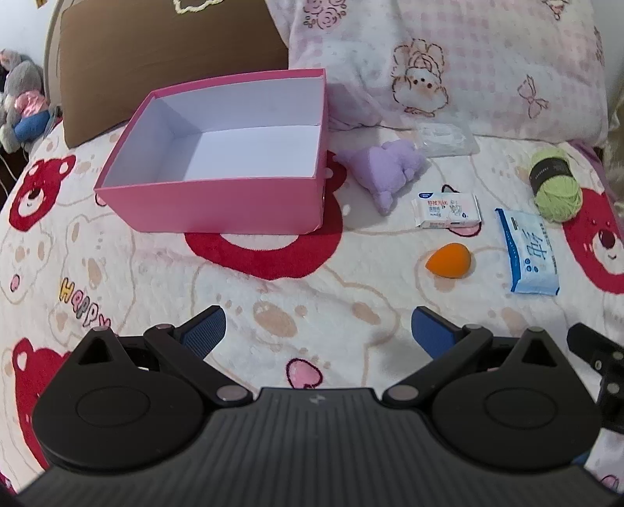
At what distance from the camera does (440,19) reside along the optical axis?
0.315m

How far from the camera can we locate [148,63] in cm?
44.0

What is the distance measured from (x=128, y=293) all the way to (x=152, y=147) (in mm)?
238

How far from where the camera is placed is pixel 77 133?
1.620 feet

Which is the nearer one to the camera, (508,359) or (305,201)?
(508,359)

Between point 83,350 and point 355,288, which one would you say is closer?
point 83,350

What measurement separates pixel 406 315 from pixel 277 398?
0.276 metres

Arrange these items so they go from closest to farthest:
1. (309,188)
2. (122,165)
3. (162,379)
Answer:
(162,379) < (309,188) < (122,165)

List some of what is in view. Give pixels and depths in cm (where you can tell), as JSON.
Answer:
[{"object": "small white tissue pack", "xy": [447, 211], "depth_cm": 36.2}, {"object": "bear-print blanket", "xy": [273, 296], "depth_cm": 32.3}, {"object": "blue wipes pack", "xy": [529, 252], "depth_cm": 30.8}, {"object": "clear plastic bag", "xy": [445, 139]}, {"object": "purple plush toy", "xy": [386, 168], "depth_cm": 37.2}, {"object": "stuffed toy", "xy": [22, 98]}]

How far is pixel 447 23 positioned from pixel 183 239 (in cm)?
51.3

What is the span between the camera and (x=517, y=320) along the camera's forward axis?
292 mm

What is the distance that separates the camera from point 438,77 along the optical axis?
1.209 feet

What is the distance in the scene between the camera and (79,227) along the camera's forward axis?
385 millimetres

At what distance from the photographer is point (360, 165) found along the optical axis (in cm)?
38.1

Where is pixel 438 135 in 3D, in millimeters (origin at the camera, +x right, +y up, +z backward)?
(195, 171, -407)

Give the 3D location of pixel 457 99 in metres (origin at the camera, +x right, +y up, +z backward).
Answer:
(0.227, 0.230, -0.381)

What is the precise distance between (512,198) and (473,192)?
7.2 centimetres

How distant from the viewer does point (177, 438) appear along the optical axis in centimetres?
4.3
